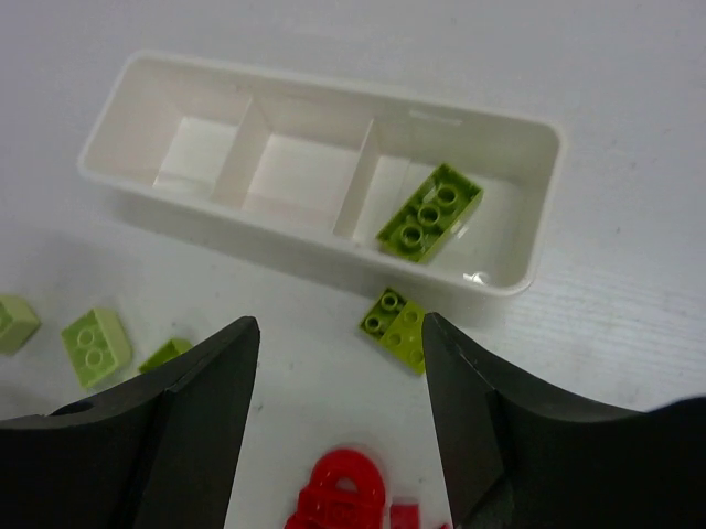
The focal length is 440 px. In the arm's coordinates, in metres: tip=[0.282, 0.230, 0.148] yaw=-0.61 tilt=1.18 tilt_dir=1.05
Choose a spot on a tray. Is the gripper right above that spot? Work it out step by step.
Tray: at (331, 90)
Spot straight below the gripper: (392, 359)
Gap right in the image ≈ -0.021 m
Gap up in the image ≈ 0.150 m
Image right, in the arm's axes = (cos(yaw), sin(yaw)) = (cos(-0.61), sin(-0.61)) = (0.820, -0.573)
Image up, in the arm's axes = (-sin(yaw), cos(yaw)) = (0.573, 0.820)
Move = gap right × image right + gap up × image up = -0.021 × (0.820, -0.573) + 0.150 × (0.573, 0.820) = (0.069, 0.135) m
Goal = tip + move = (0.282, 0.230) + (0.069, 0.135) = (0.351, 0.365) m
Distance to move = √(0.069² + 0.135²) = 0.152 m
Lined up (within 0.02 m)? 0.152 ≥ 0.02, so no
